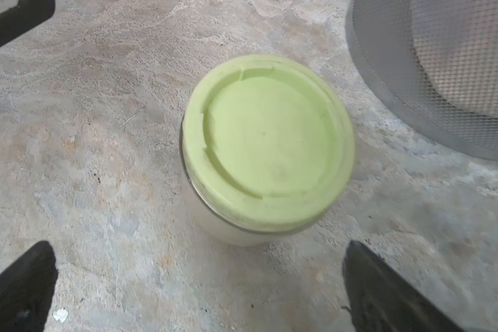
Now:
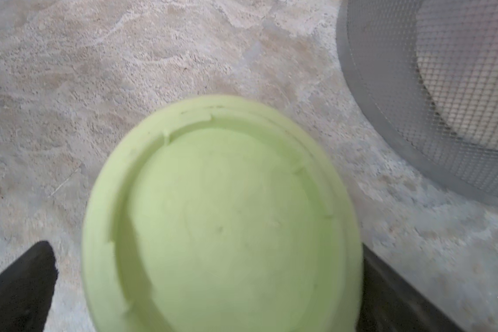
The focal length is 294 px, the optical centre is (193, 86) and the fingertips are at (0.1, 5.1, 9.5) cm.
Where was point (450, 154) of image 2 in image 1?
[440, 114]
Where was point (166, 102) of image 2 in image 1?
[207, 67]
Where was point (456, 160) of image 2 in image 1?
[445, 119]
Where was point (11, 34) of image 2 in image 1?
[94, 17]
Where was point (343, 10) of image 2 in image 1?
[352, 5]
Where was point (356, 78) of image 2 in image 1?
[360, 56]
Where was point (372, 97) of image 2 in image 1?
[373, 69]
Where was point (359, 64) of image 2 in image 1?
[362, 45]
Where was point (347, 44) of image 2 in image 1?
[353, 30]
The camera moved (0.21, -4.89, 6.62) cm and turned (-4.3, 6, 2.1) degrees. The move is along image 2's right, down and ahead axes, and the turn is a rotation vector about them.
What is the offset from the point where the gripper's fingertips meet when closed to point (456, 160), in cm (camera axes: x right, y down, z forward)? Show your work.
Match in image 1: (445, 119)
Lens distortion: small
With the camera's turn undone = (445, 119) rotated by (4.3, -6, -2.1) degrees = (395, 87)
Disparity in y = 87 - 160 = -73 px
Pixels from centre = 87 - 86 = 1 px
Depth = (focal length × move down - pixels from centre × move ahead) / disparity = (294 × (-4.89) - 1 × 6.62) / (-73) = (-1437.66 - 6.62) / (-73) = -1444.28 / (-73) = 19.8 cm
Right of the camera ≈ 17.8 cm
Down from the camera ≈ 4.7 cm
From the fingertips = (right, down, depth) - fingertips = (17.8, 4.7, 19.8) - (0.1, 5.1, 9.5) = (17.7, -0.4, 10.3) cm
Between the fingers? no
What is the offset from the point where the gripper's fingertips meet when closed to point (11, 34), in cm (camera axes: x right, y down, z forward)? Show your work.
Match in image 1: (94, 17)
Lens distortion: small
With the camera's turn undone = (94, 17) rotated by (4.3, -6, -2.1) degrees = (53, -6)
Disparity in x = 53 - 11 = 42 px
Pixels from centre = 53 - 193 = -140 px
Depth = (focal length × move right - pixels from centre × move ahead) / disparity = (294 × 0.21 - (-140) × 6.62) / 42 = (61.74 - (-926.8)) / 42 = 988.54 / 42 = 23.5 cm
Right of the camera ≈ -14.6 cm
Down from the camera ≈ -3.9 cm
From the fingertips = (right, down, depth) - fingertips = (-14.6, -3.9, 23.5) - (0.1, 5.1, 9.5) = (-14.7, -9.0, 14.0) cm
Between the fingers? no
